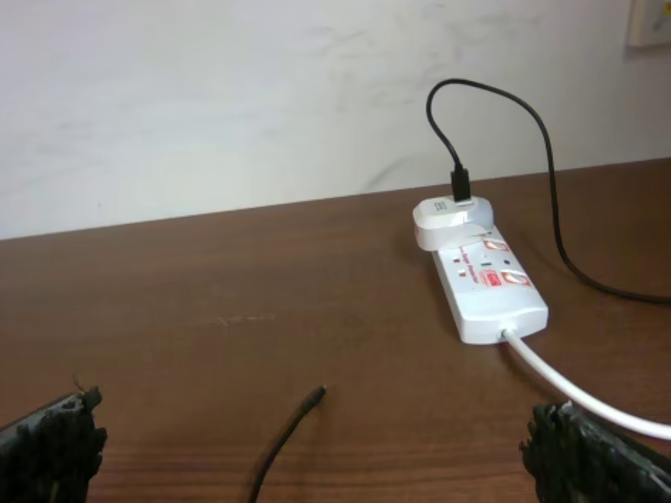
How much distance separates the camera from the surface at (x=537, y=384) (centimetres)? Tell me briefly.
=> I'd estimate 31.4 centimeters.
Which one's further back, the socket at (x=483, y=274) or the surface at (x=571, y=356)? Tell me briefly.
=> My answer is the socket at (x=483, y=274).
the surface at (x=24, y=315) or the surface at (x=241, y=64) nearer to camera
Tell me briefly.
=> The surface at (x=24, y=315), by the look of it.
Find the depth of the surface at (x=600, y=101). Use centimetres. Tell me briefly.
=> Depth: 56.6 centimeters.
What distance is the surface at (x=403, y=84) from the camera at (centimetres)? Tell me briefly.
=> I'd estimate 55.8 centimeters.
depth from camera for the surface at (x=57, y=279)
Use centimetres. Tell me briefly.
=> Roughly 52.9 centimeters.
